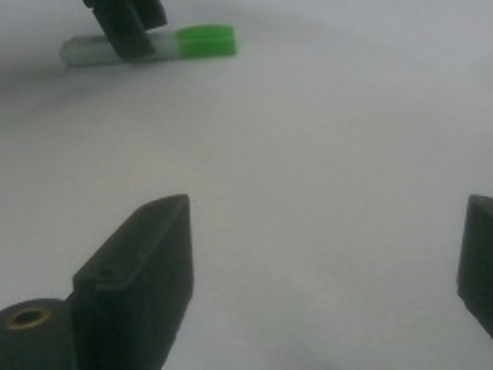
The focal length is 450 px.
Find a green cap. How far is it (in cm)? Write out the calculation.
Pixel: (205, 41)
Endpoints: (176, 40), (234, 40)
Size in pixels = 234 - 176 = 58 px
Physical size ~ 4.0 cm
Depth = focal length * physical size / size in pixels = 450 * 4.0 / 58 = 31.0 cm
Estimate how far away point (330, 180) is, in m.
0.22
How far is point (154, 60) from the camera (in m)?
0.32
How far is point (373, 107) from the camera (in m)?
0.27
